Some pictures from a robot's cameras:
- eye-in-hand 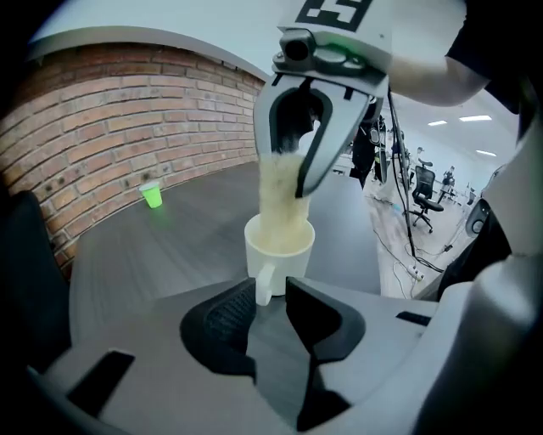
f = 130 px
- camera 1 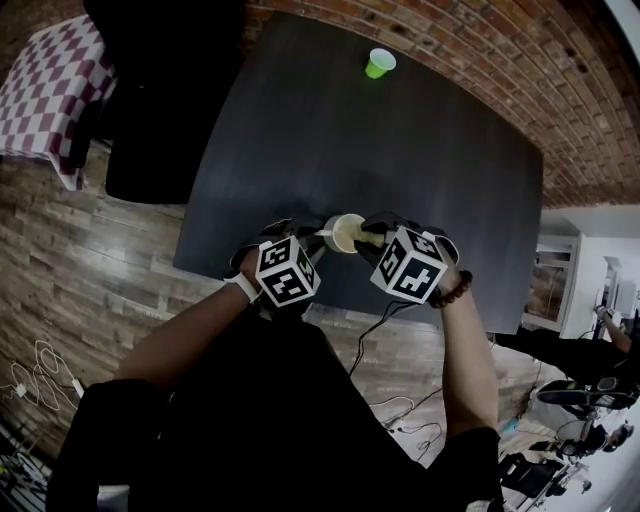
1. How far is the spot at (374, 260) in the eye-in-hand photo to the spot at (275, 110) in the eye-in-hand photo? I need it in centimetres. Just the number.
31.2
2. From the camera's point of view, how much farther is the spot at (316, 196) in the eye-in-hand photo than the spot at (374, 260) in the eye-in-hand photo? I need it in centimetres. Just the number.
25.8
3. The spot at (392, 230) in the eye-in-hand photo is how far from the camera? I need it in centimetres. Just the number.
160.1
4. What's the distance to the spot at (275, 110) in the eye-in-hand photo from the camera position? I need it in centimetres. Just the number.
10.4
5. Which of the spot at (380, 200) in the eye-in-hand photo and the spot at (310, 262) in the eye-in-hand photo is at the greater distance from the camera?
spot at (380, 200) in the eye-in-hand photo
